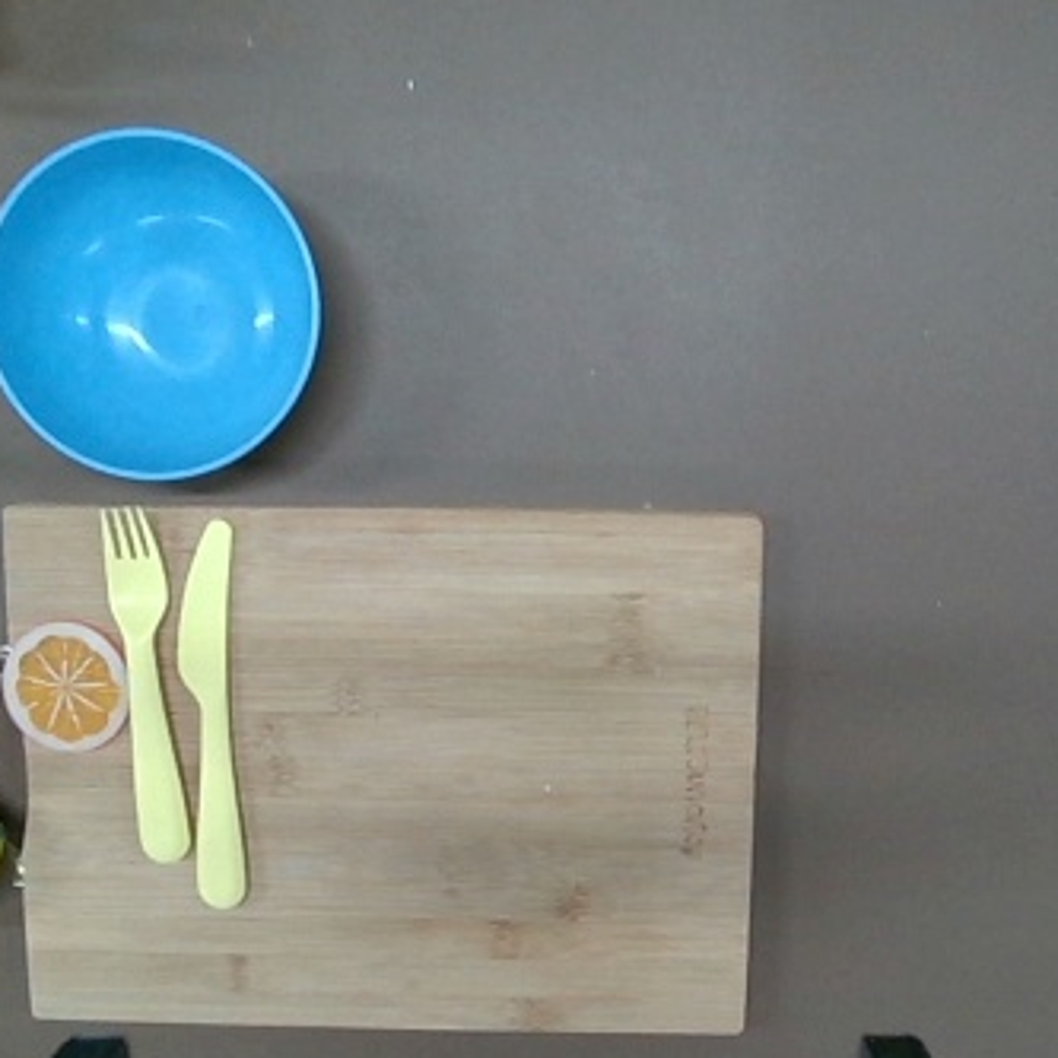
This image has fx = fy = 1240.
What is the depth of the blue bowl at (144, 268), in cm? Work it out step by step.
True size ~ 13.5 cm
Opposite edges: (149, 128), (149, 478)
Size in the image = 478 - 128 = 350 px
Distance = focal length * true size / size in the image = 1240 * 13.5 / 350 = 47.8 cm
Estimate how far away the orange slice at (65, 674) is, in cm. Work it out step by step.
True size ~ 5.6 cm
Opposite edges: (65, 624), (65, 751)
Size in the image = 751 - 624 = 127 px
Distance = focal length * true size / size in the image = 1240 * 5.6 / 127 = 54.7 cm
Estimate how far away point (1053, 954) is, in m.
0.568
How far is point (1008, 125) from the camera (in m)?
0.518
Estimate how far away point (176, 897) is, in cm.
55.4
